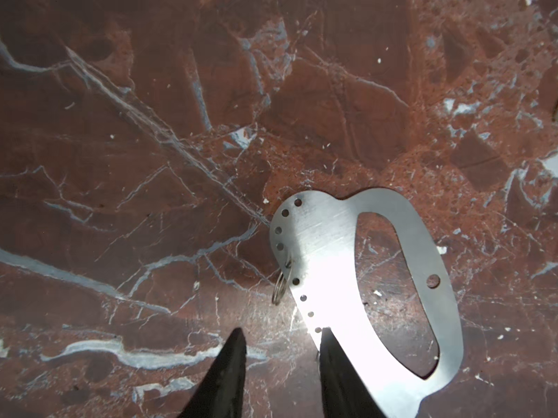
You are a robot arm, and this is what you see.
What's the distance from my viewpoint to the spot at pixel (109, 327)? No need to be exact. 13 cm.
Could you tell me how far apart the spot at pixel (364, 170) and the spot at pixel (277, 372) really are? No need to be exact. 12 cm.
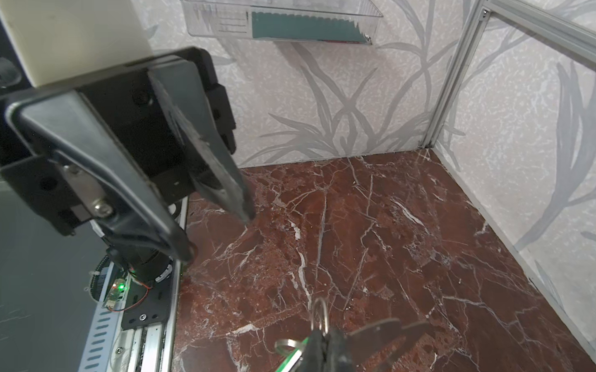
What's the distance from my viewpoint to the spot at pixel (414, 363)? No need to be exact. 46 cm.
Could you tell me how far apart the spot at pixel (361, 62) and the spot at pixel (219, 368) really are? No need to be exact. 68 cm.
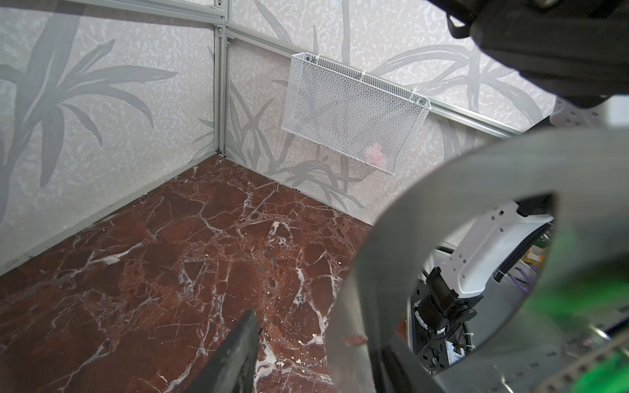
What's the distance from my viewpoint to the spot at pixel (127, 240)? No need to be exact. 46 cm.
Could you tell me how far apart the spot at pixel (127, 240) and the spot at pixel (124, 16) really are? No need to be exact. 42 cm.
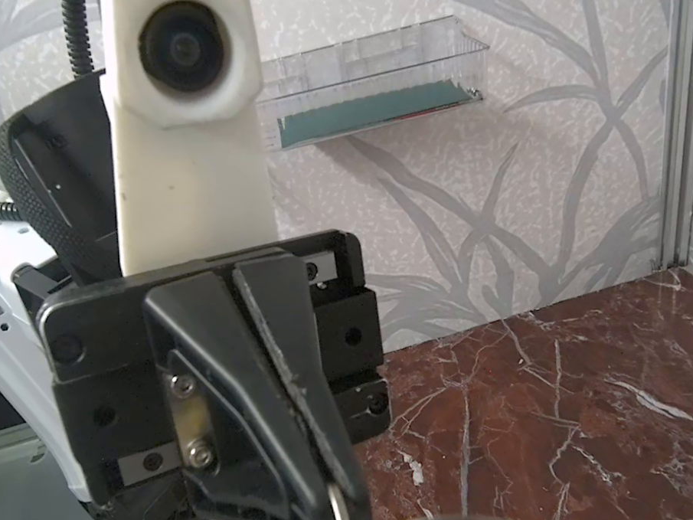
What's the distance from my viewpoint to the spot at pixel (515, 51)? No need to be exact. 70 cm.
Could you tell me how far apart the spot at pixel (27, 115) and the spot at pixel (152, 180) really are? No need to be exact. 9 cm.
